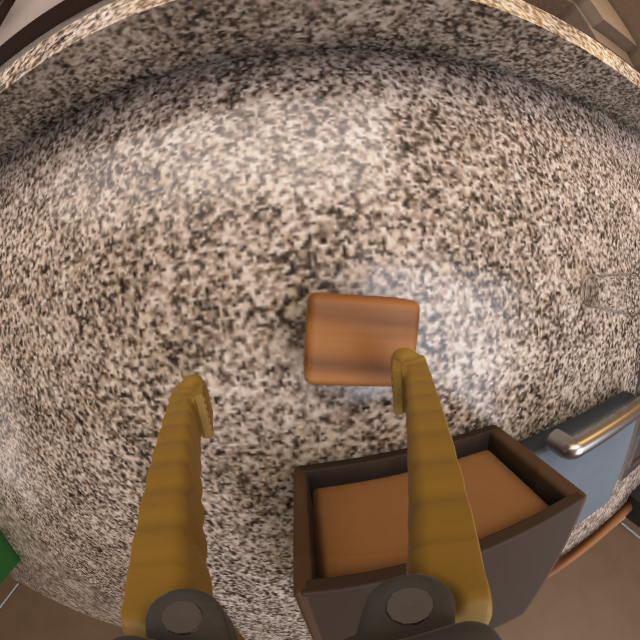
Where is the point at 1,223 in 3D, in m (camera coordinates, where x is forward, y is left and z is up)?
(0.258, 0.488, 0.148)

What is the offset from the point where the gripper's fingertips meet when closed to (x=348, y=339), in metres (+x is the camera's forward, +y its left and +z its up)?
(0.025, -0.040, 0.035)

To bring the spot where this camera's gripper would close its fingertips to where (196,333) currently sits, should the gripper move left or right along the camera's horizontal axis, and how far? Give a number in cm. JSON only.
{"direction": "left", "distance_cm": 11.5}

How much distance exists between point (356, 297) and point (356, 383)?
7.5 centimetres

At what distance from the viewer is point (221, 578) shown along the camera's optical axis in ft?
1.153

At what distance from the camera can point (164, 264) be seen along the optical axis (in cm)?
29.1

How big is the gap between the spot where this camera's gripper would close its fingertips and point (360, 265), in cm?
14.5

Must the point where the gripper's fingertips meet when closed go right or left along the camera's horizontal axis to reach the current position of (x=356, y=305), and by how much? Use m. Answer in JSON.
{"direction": "right", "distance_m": 0.046}

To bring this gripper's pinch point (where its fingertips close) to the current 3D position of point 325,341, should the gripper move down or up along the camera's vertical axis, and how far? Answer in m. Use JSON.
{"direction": "up", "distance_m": 0.034}

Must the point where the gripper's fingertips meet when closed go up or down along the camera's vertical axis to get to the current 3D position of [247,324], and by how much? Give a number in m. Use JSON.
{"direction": "up", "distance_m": 0.047}

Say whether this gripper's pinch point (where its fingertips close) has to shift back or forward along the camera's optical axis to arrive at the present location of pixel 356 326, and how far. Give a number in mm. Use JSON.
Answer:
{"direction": "forward", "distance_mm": 24}

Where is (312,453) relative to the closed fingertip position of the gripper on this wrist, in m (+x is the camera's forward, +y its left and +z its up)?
(0.100, -0.007, -0.104)

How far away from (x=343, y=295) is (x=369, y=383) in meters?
0.080

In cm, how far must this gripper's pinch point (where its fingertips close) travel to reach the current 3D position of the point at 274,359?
9.0

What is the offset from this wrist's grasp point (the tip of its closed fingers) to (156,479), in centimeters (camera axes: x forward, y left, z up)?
(-13.5, 4.7, -0.9)

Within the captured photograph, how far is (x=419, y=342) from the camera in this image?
12.58 inches

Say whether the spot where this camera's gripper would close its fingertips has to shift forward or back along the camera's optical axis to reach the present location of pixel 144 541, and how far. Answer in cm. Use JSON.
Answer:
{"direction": "back", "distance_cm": 16.8}

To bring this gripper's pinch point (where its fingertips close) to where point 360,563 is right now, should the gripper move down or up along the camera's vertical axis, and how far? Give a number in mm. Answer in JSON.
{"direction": "down", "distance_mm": 151}

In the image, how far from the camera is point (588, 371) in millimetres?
349

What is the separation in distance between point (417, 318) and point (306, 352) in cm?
10.1
